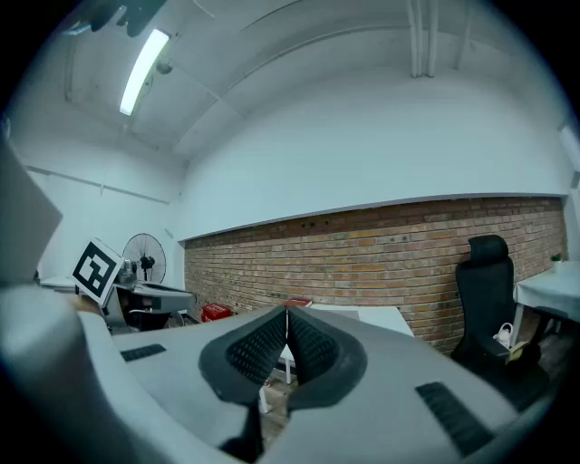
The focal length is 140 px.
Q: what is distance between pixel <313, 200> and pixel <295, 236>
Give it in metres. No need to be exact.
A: approx. 0.32 metres
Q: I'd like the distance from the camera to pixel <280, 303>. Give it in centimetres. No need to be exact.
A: approx. 106 centimetres
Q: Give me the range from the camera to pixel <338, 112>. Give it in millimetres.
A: approx. 909 millimetres
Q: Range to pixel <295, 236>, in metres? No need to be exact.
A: approx. 1.09 metres
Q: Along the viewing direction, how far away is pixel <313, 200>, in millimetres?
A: approx. 916 millimetres
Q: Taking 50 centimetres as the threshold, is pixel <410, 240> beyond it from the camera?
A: yes
